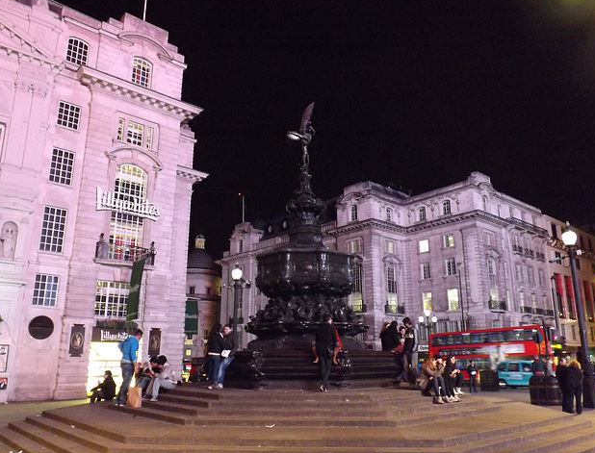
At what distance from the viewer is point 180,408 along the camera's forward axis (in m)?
10.1

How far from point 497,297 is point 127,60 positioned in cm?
4392

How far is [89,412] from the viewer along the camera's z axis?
11815 millimetres

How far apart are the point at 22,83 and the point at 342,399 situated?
2381 cm

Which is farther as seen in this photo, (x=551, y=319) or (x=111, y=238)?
(x=551, y=319)

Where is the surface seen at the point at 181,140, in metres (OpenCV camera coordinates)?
(-8.67, -6.40, 34.95)

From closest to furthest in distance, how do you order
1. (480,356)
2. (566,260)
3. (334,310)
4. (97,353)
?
(334,310), (97,353), (480,356), (566,260)

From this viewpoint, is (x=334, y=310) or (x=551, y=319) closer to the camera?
(x=334, y=310)

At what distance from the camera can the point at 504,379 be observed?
2990cm

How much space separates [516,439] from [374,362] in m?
4.37

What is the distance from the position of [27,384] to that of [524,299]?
176 ft

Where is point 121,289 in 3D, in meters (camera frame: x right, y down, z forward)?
(-9.84, 3.56, 26.19)

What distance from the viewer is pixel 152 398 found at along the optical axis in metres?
11.8

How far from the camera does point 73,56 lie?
26.9 metres

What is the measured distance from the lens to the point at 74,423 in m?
10.4

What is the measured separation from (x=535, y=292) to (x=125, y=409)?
59085 mm

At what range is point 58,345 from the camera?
77.0ft

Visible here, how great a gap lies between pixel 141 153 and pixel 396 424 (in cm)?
2357

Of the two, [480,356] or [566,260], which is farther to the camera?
[566,260]

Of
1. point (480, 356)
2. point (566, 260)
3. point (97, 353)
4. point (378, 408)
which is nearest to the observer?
point (378, 408)

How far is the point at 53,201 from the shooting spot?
24.7 metres

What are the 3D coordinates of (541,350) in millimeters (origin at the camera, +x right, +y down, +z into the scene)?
(15717, 7998, 29925)

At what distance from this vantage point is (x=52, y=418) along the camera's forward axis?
11703 millimetres
